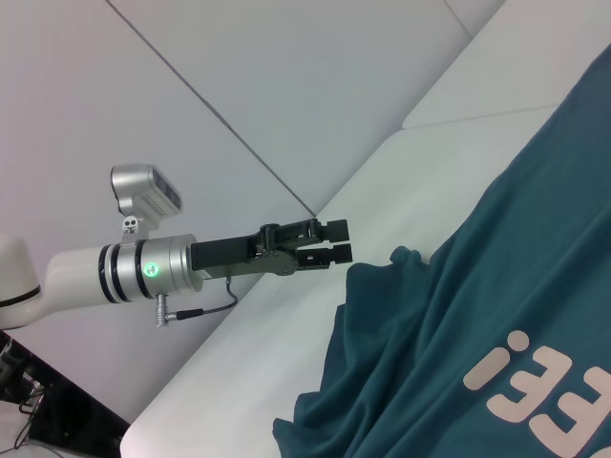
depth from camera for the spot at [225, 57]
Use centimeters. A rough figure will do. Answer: That's 80 centimeters.
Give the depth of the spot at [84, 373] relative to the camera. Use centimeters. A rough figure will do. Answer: 79 centimeters, roughly.
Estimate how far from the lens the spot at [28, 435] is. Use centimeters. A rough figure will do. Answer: I'd estimate 170 centimeters.
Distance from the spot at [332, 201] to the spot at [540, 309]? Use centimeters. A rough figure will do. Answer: About 50 centimeters.
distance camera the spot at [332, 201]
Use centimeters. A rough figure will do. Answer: Approximately 86 centimeters.
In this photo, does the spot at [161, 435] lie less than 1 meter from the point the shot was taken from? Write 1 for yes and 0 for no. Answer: 1
